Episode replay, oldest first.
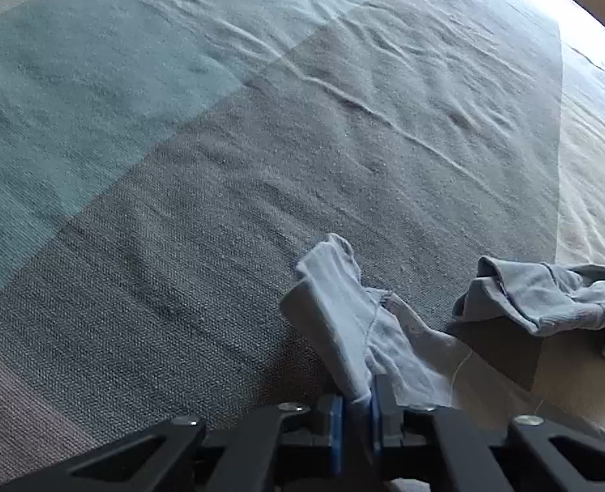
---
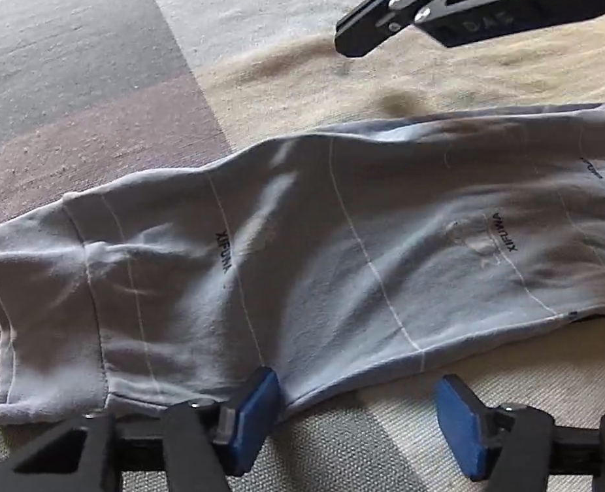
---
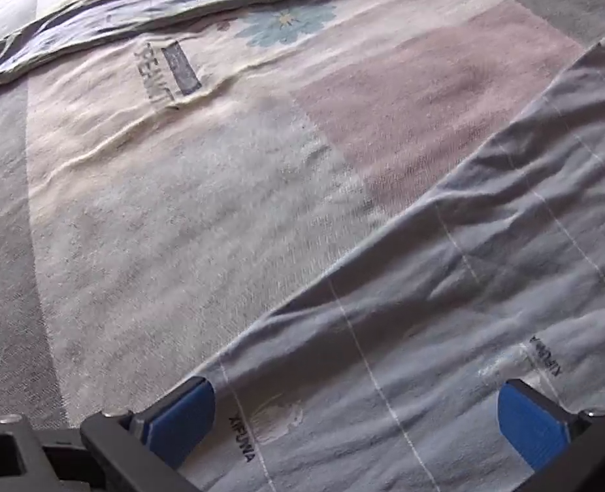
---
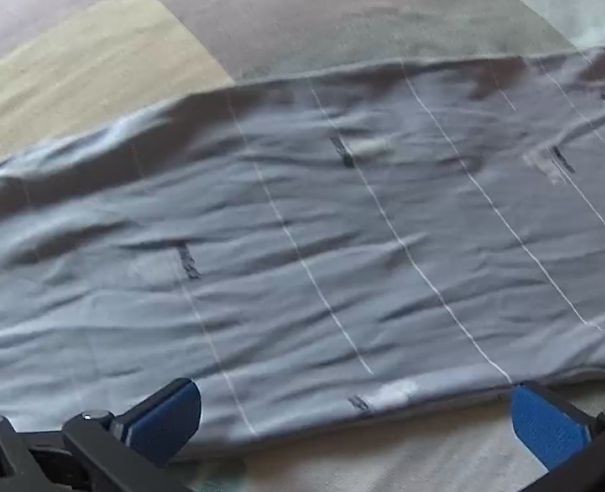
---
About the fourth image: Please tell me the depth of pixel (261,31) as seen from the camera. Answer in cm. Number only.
24.7
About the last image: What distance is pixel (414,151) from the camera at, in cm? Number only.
20.9
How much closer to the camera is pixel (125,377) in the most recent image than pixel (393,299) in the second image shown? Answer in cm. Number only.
2.8
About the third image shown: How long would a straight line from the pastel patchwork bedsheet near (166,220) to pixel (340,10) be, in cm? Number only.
18.4
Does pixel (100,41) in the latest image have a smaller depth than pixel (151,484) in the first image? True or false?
false
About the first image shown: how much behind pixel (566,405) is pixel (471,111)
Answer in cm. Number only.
14.8
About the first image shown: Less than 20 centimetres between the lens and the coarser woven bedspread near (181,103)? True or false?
false
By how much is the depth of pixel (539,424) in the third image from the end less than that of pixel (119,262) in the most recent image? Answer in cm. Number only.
9.2
